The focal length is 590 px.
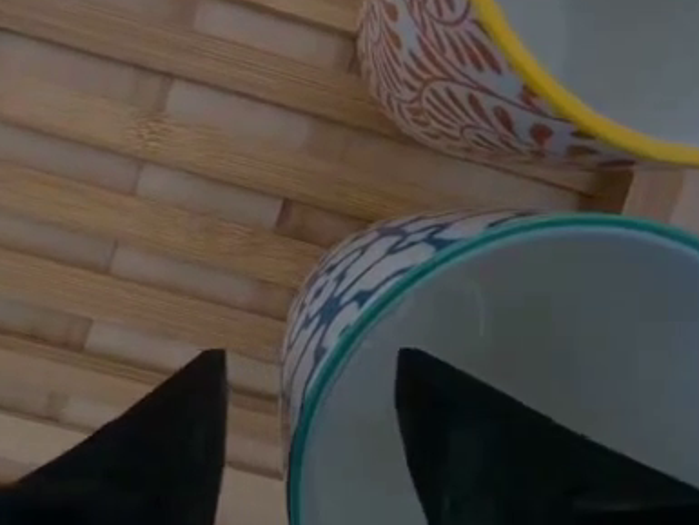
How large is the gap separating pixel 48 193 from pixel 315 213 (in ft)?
0.28

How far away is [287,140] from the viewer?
0.623ft

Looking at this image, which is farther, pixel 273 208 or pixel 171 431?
pixel 273 208

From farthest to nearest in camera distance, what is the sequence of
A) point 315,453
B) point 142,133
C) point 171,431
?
point 142,133
point 315,453
point 171,431

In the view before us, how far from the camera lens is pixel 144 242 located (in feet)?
0.61

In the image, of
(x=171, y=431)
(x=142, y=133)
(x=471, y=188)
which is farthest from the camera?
(x=471, y=188)

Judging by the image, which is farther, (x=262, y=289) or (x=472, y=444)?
(x=262, y=289)

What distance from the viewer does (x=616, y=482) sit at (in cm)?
6.4

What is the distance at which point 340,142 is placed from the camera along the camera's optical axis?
0.19 m

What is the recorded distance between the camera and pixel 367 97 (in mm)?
192

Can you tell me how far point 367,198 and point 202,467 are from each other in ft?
0.43

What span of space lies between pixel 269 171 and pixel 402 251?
0.09 m

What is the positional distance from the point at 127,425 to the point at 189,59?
0.464 feet

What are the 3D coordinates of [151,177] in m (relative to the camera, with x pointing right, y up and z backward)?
(-0.064, 0.028, -0.183)

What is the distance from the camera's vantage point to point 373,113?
19.3cm

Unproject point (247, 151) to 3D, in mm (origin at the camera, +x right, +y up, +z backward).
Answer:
(-33, 36, -188)

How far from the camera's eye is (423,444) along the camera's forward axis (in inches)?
3.64

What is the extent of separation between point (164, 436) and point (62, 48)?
15.3 centimetres

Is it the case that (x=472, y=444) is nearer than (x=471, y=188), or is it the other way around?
(x=472, y=444)

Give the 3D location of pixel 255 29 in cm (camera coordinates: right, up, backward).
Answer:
(-3.0, 7.3, -18.4)

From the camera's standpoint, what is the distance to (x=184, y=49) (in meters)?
0.18

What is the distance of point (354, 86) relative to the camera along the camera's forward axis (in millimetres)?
191
